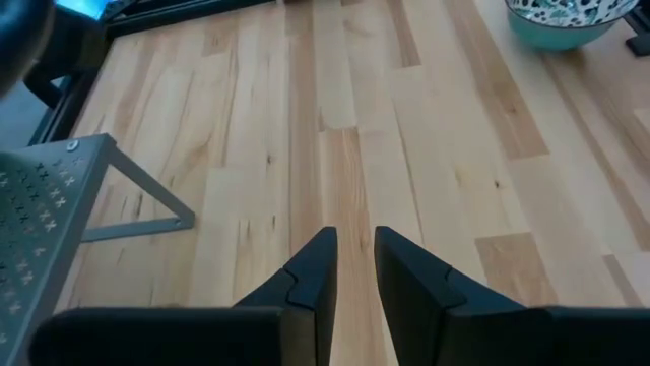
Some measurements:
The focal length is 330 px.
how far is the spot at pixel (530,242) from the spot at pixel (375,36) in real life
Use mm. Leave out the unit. 321
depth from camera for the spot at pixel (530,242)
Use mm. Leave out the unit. 272
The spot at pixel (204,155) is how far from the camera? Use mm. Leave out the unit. 392
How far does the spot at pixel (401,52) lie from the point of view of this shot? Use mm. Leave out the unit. 418
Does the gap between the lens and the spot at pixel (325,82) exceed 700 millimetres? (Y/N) N
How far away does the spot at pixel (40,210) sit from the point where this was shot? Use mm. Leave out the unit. 207
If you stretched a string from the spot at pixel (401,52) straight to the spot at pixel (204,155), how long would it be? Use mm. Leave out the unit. 277
